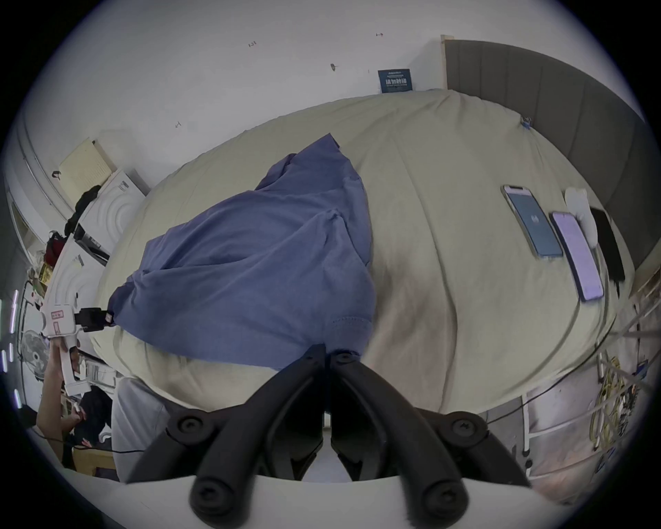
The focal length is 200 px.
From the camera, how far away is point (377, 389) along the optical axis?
0.214 feet

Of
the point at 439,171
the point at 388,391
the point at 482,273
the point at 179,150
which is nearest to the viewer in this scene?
the point at 388,391

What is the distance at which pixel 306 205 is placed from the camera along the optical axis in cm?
25.3

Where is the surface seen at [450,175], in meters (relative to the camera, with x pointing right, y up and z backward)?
(0.201, 0.150, -0.267)

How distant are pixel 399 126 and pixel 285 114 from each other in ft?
2.338

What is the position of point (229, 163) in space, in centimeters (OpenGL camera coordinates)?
(-34.4, 34.5, -55.5)

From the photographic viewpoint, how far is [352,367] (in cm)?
8.3

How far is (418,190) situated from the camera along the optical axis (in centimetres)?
26.8

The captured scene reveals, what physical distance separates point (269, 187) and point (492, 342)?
1.149ft

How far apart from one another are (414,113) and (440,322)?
57.9 centimetres

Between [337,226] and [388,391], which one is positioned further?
[337,226]

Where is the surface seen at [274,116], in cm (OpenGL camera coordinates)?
(-31.4, 82.8, -86.6)

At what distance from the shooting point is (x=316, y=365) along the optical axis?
86mm

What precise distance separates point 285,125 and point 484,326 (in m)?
0.852

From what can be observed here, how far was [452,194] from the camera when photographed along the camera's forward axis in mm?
247

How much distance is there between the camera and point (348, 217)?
23.6 cm

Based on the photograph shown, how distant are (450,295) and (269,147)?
61.6 centimetres

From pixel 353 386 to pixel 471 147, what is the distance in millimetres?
463

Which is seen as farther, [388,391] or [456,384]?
[456,384]

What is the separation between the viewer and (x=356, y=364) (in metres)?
0.086

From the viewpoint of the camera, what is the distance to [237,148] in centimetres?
64.4

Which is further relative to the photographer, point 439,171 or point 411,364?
point 439,171

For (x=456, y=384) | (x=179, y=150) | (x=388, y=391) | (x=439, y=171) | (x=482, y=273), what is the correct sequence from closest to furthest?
(x=388, y=391) < (x=456, y=384) < (x=482, y=273) < (x=439, y=171) < (x=179, y=150)
